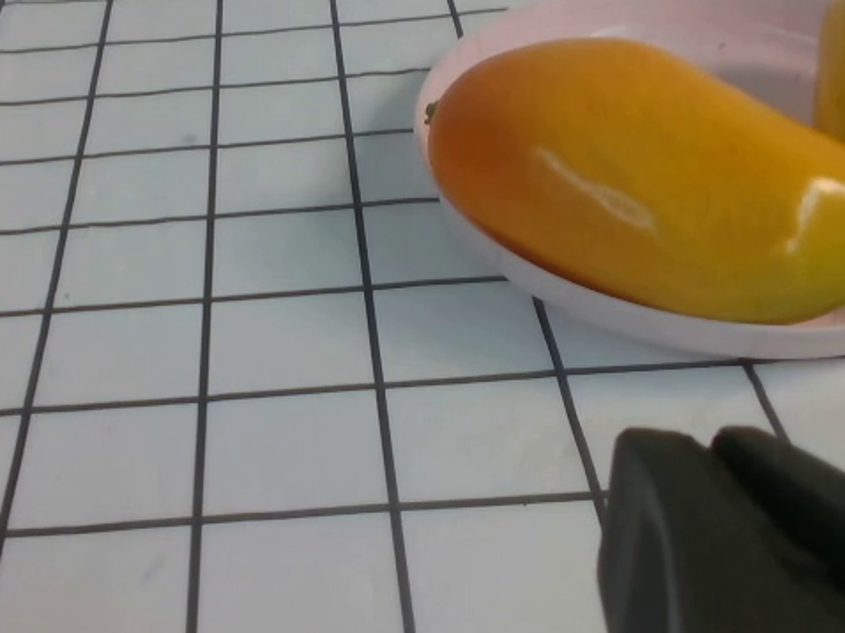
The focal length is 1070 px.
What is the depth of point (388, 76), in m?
0.39
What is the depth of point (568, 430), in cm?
26.6
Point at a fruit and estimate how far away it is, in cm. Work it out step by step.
Position in the image: (610, 161)
Edges: (604, 291), (702, 73)
Apparent size = √((702 - 604)² + (291 - 73)²) = 239 px
Real size ≈ 6.3 cm
Depth = focal length × real size / apparent size = 1070 × 6.3 / 239 = 28.2 cm
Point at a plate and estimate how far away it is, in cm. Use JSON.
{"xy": [752, 30], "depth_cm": 37.6}
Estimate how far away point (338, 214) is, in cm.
33.5
